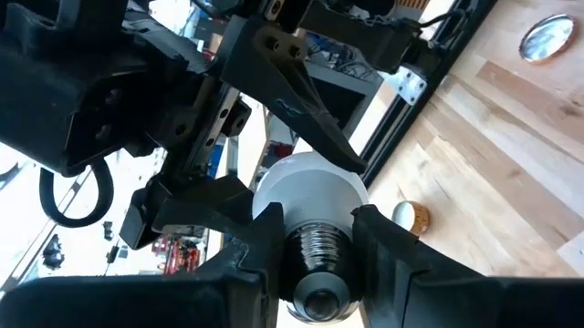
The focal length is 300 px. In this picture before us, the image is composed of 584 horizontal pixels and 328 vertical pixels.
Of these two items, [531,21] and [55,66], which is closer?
[55,66]

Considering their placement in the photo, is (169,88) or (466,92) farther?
(466,92)

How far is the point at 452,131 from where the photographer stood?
1.619ft

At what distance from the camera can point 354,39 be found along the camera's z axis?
0.468 meters

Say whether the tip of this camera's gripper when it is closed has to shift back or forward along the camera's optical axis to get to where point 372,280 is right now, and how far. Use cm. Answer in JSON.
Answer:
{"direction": "back", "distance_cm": 3.1}

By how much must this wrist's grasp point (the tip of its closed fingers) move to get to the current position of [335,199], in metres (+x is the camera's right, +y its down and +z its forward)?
(0.006, -0.006, 0.008)

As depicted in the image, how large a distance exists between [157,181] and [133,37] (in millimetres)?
78

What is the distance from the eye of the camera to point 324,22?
1.454 ft

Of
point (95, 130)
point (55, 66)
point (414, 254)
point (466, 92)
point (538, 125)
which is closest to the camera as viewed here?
point (414, 254)

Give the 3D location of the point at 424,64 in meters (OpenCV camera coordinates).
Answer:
(0.233, -0.184, 0.525)

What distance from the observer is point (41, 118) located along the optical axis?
113 millimetres

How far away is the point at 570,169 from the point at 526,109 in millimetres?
98

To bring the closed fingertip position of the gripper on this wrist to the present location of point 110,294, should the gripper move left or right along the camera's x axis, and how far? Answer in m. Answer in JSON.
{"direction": "left", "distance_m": 0.032}

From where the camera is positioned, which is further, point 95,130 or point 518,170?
point 518,170

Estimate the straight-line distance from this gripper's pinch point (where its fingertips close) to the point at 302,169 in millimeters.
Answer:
30

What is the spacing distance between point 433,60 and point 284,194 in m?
0.508

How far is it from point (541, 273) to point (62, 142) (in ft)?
1.475

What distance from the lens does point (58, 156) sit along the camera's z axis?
0.393ft

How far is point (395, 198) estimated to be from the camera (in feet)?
1.941

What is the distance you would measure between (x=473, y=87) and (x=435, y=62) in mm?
84

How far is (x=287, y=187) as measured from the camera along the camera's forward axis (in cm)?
12.6

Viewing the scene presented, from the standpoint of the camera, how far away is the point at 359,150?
0.743 meters

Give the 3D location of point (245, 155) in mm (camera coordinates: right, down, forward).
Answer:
(-427, -103, 2626)

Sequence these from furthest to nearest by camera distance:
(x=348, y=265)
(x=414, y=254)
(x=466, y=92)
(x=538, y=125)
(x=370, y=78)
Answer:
(x=370, y=78)
(x=466, y=92)
(x=538, y=125)
(x=348, y=265)
(x=414, y=254)

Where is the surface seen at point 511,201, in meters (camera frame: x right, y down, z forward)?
(0.281, 0.045, 0.379)

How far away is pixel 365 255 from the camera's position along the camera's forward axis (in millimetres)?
83
